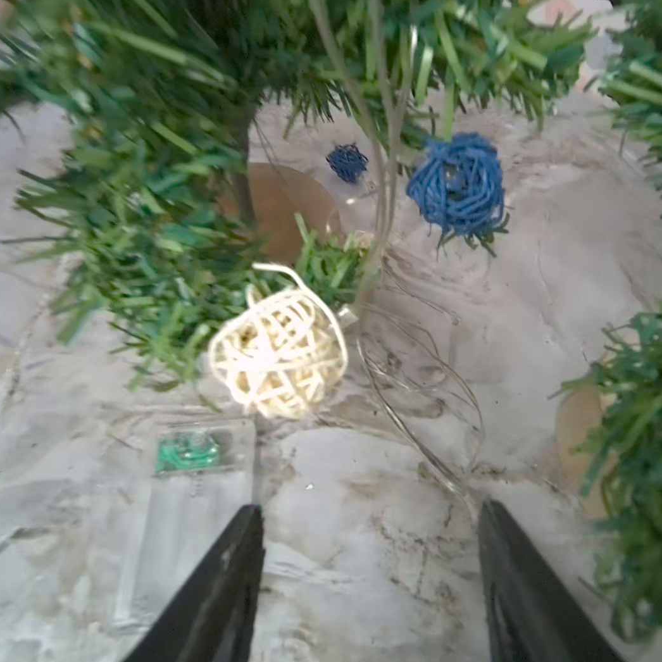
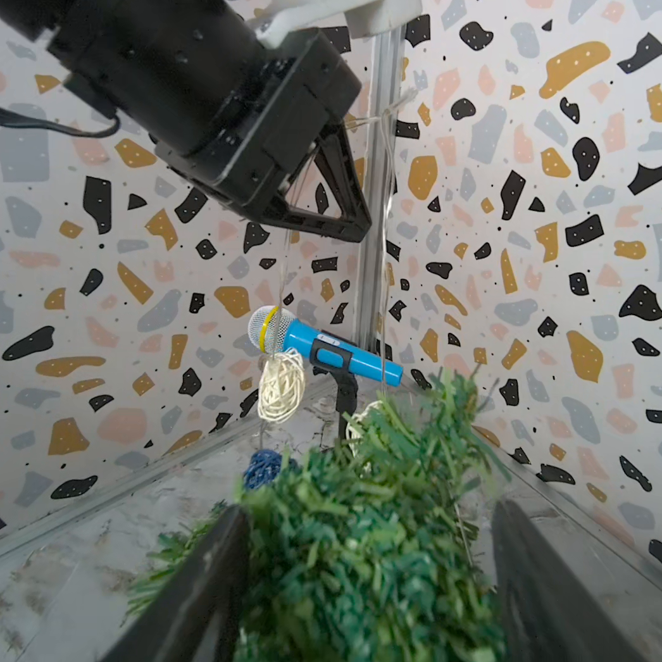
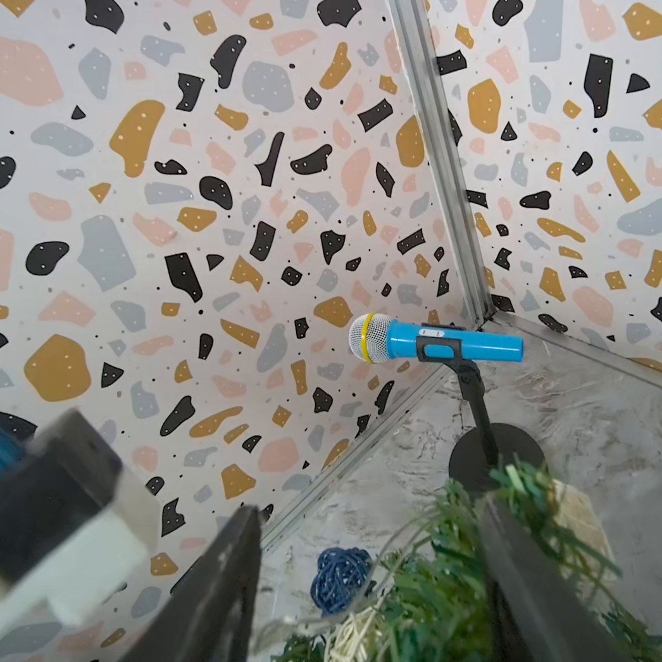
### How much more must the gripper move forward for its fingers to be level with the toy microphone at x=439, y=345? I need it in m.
Around 0.282 m.

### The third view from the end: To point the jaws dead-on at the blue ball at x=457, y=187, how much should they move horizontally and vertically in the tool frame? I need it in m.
0.025 m right, 0.055 m up.

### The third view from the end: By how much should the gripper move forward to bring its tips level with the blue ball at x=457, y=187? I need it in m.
Around 0.064 m.

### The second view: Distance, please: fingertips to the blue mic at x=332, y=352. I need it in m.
Around 0.359 m.

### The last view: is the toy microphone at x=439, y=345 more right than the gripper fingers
Yes.

